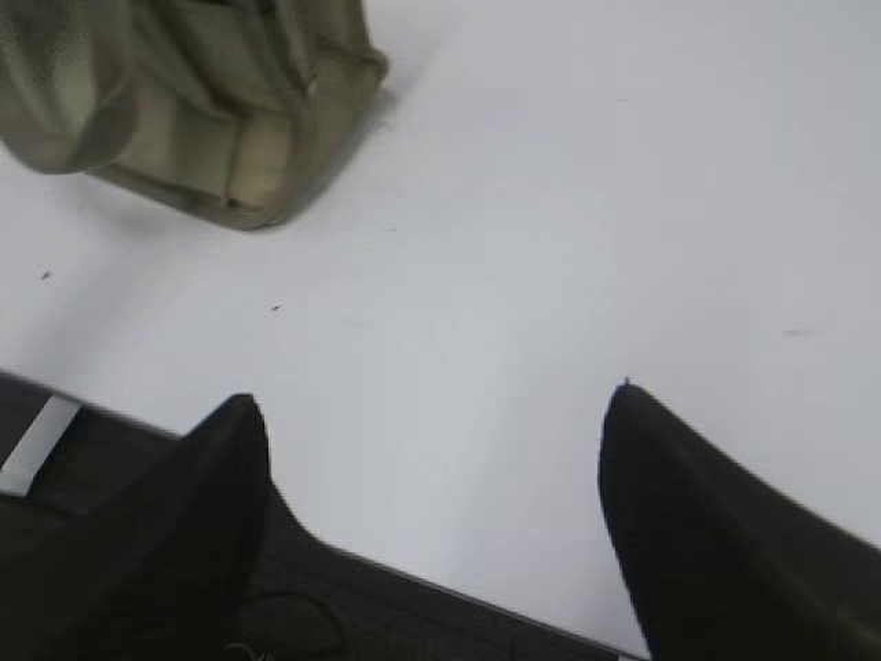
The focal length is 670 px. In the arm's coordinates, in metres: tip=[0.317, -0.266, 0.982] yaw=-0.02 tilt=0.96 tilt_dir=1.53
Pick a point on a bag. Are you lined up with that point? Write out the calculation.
Bag: pixel (208, 112)
Where the gripper would land, going straight down: (422, 603)
Offset right in the picture: about -0.122 m
Offset up in the picture: about 0.259 m
Picture right, in the arm's axes = (cos(yaw), sin(yaw)) = (cos(-0.02), sin(-0.02)) = (1.000, -0.020)
Picture up, in the arm's axes = (-sin(yaw), cos(yaw)) = (0.020, 1.000)
Move = offset right * picture right + offset up * picture up = -0.122 * (1.000, -0.020) + 0.259 * (0.020, 1.000) = (-0.117, 0.261) m
New position = tip + move = (0.317, -0.266) + (-0.117, 0.261) = (0.200, -0.005) m
Distance to move = sqrt((-0.117)^2 + 0.261^2) = 0.286 m
Lined up (within 0.02 m)? 0.286 >= 0.02, so no
